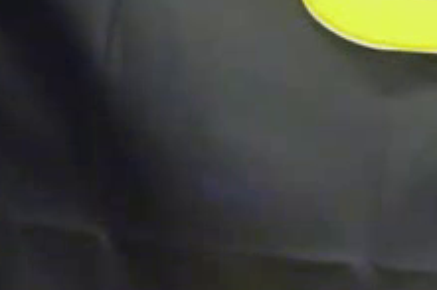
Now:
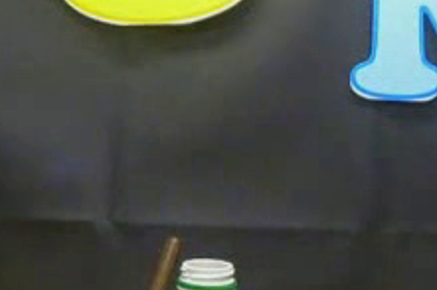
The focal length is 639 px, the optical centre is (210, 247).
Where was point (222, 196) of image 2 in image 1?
out of view
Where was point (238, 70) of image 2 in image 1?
out of view
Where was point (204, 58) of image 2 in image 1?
out of view
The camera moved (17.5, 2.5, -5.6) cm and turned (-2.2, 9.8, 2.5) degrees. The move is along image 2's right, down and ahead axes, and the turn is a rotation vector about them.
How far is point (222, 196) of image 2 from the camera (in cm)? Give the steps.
Match in image 1: out of view, so can't triangulate
Depth by eye ≈ 73.2 cm
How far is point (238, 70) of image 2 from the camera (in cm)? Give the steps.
Match in image 1: out of view, so can't triangulate
Depth by eye ≈ 71.5 cm
